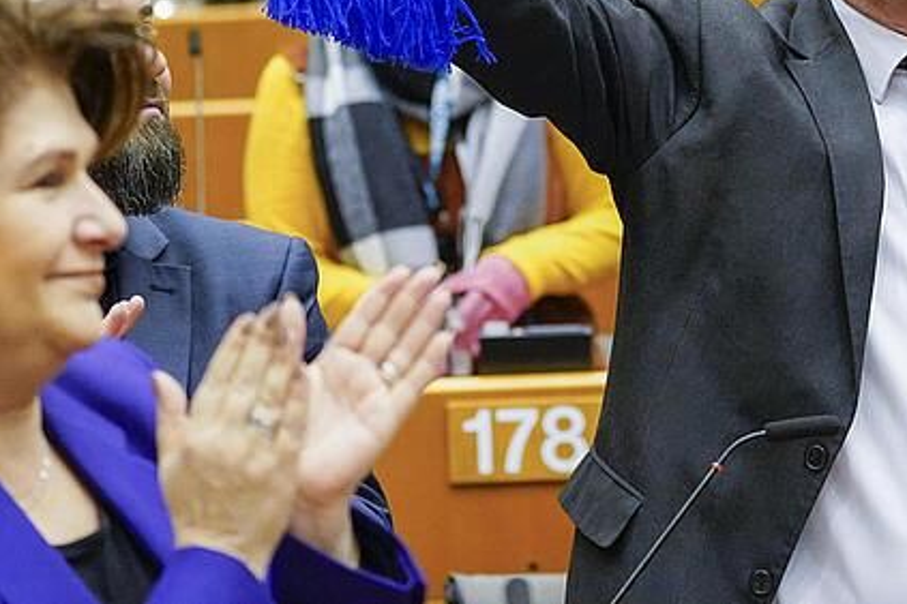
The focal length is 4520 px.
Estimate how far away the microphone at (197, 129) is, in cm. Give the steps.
Opposite edges: (195, 26), (198, 210)
Real size across the view: about 32.2 cm
Apparent size = sqrt((198 - 195)^2 + (210 - 26)^2) = 184 px
Depth = focal length * real size / apparent size = 4520 * 32.2 / 184 = 791.0 cm
